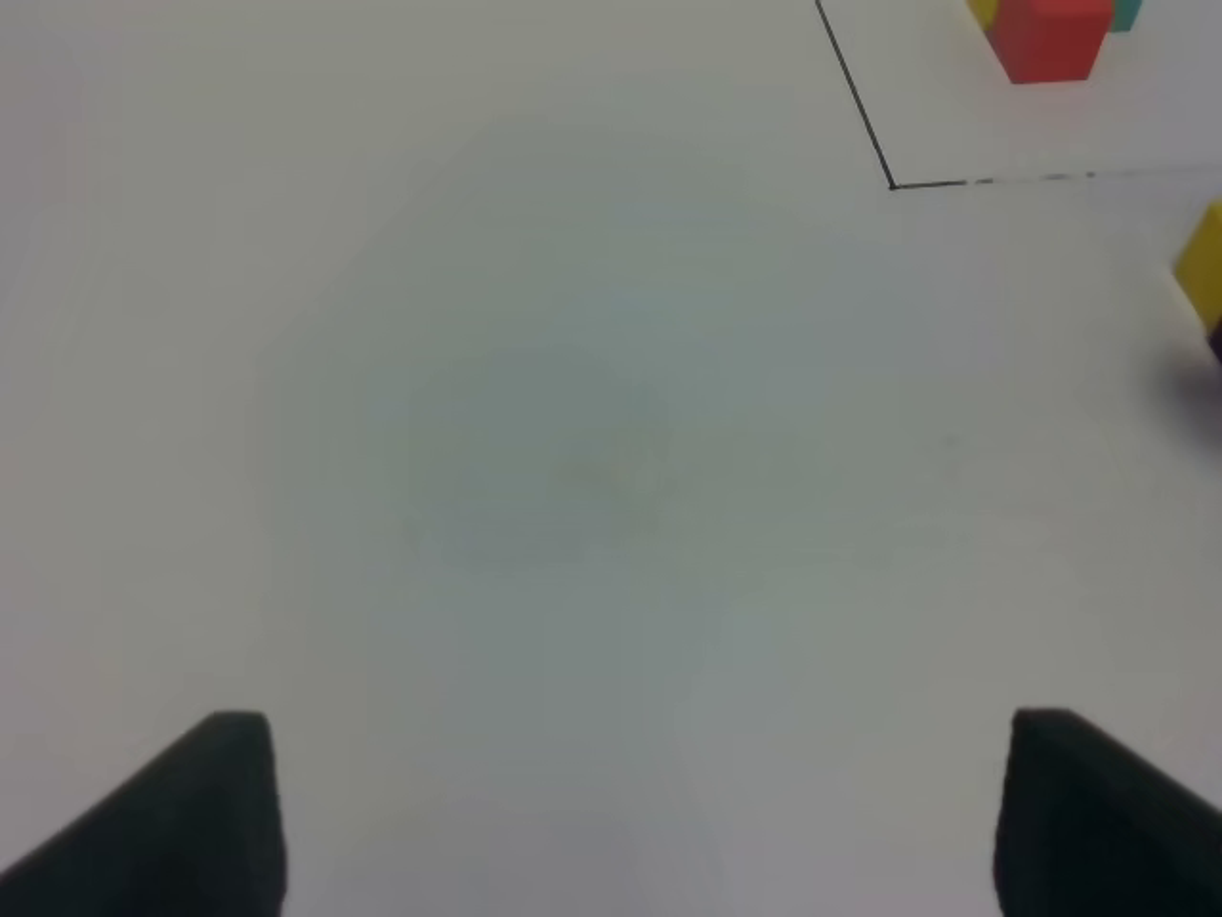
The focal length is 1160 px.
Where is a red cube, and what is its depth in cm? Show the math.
Pixel: (1045, 39)
Endpoints: (991, 42), (1102, 42)
Apparent size = 1102 - 991 = 111 px
True size ≈ 5.5 cm
Distance = focal length * true size / apparent size = 1160 * 5.5 / 111 = 57.5 cm
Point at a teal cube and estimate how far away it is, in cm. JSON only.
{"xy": [1127, 27], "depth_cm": 62.5}
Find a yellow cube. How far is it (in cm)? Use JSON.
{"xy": [1198, 272], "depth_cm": 49.7}
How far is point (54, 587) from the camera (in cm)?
39.8
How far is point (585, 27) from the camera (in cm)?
60.5
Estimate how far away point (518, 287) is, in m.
0.49
